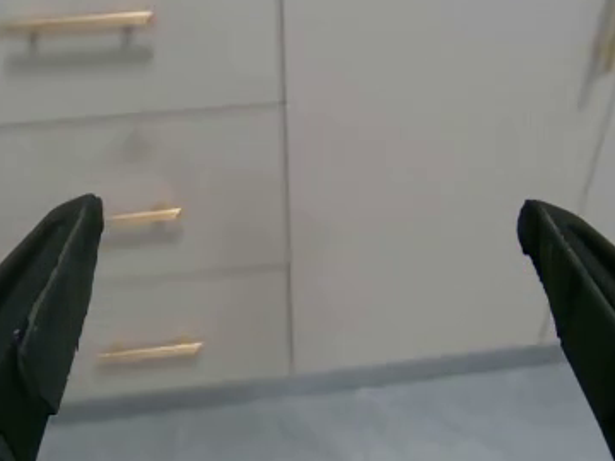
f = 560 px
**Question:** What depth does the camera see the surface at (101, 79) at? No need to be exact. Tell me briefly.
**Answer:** Depth: 0.57 meters.

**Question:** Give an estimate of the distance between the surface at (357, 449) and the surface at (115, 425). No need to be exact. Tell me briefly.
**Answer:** Roughly 0.41 meters in a straight line.

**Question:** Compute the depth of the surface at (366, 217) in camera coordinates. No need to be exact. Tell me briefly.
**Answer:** It's 0.74 meters away.

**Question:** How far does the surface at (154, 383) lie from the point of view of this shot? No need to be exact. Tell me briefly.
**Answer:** That's 0.85 meters.

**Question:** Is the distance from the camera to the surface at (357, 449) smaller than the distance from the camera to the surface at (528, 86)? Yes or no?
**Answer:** No

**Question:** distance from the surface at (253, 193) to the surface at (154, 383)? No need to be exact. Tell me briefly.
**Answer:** They're about 0.37 meters apart.

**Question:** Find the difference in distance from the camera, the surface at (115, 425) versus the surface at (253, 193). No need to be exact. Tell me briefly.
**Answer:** The surface at (115, 425) is farther by 0.25 meters.

